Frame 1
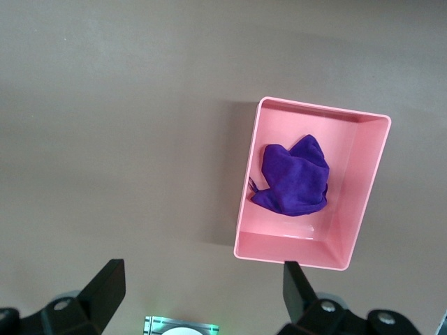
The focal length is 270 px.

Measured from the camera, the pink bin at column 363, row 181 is 0.54 m away.
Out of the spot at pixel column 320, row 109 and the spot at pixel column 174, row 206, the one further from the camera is the spot at pixel column 174, row 206.
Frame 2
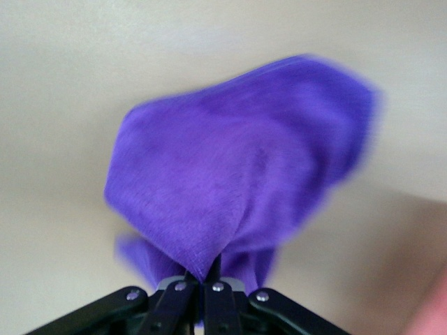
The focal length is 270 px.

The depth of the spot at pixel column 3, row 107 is 0.21 m.
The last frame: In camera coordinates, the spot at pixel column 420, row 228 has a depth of 0.24 m.
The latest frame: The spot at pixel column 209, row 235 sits 0.15 m from the camera.
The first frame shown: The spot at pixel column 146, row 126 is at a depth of 0.58 m.
